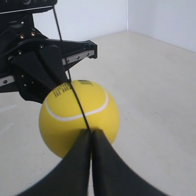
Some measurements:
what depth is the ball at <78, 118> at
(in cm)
11.2 centimeters from the camera.
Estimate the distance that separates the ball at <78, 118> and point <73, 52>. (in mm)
That's roughly 147 millimeters.
